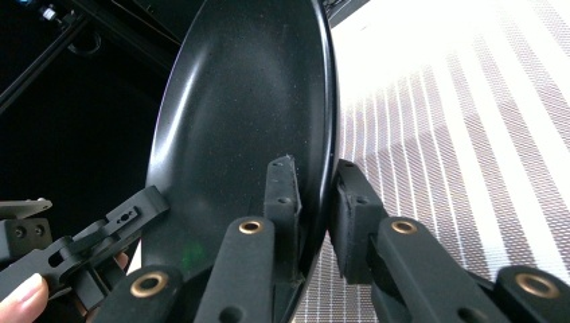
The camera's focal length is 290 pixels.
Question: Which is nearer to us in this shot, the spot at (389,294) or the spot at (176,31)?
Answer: The spot at (389,294)

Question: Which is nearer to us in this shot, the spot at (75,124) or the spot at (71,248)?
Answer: The spot at (71,248)

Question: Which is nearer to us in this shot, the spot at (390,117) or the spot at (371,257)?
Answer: The spot at (371,257)

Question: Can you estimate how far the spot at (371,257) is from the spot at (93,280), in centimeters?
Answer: 20.8 cm

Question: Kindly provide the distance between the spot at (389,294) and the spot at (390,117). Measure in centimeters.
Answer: 24.6 cm

